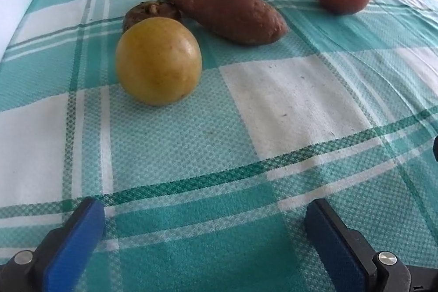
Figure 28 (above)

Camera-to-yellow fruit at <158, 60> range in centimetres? approx. 12.9 cm
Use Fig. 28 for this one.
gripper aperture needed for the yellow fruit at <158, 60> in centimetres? approx. 4.6 cm
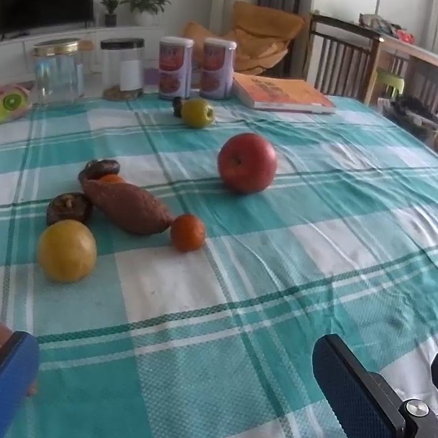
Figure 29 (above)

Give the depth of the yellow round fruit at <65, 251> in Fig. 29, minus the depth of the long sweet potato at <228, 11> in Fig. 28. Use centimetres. 6.8 cm
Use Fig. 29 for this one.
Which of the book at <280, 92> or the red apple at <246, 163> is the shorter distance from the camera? the red apple
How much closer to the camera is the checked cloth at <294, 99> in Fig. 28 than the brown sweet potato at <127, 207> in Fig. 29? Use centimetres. 13.9 cm
